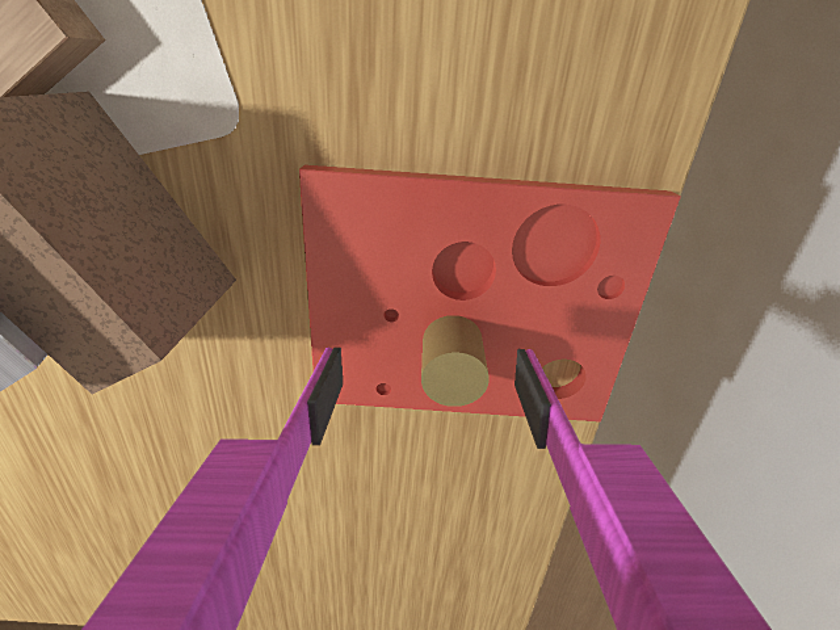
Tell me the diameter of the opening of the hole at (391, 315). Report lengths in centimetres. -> 0.8
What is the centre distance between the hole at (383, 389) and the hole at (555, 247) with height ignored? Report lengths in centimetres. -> 11.8
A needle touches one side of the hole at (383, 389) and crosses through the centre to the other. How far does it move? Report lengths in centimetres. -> 0.9
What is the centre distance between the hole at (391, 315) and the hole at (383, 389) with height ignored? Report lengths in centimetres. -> 4.8
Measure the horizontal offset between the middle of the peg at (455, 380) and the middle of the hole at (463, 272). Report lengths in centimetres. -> 3.9
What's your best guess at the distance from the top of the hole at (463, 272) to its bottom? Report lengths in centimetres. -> 0.9
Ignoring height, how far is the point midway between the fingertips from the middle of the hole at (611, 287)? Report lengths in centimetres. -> 8.6
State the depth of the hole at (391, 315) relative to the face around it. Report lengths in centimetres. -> 0.5
